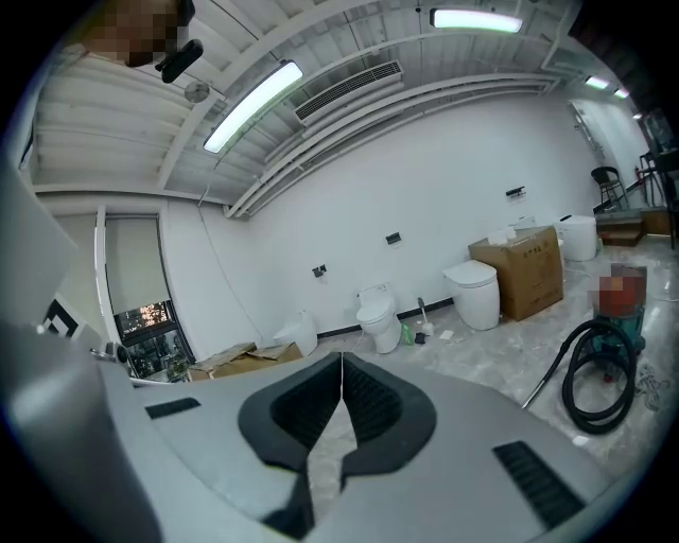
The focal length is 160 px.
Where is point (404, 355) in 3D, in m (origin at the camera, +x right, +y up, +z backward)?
(0.563, -0.751, -1.304)

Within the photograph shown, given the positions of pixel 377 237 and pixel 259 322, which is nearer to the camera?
pixel 377 237

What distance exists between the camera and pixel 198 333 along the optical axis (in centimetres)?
143.9

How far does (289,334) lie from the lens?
1.920 meters

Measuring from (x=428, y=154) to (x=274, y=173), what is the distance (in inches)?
80.91

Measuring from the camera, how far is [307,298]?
249.0 centimetres

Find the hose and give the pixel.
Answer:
(595,373)

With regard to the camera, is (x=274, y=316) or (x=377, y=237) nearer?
(x=377, y=237)

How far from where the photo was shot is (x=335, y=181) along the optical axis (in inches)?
81.98

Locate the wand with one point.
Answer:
(542, 383)

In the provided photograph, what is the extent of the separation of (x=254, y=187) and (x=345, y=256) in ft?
5.488

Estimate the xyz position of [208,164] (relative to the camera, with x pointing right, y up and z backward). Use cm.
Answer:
(-178.0, 143.8, -151.4)

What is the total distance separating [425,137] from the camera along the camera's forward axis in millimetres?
1596

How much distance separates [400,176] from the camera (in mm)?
1805

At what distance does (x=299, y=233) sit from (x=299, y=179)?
0.867 m

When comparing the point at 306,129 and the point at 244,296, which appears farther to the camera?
the point at 244,296

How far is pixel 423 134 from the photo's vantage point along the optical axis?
159.5 cm

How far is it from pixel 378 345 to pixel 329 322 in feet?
3.601

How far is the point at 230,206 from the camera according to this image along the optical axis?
2351 mm
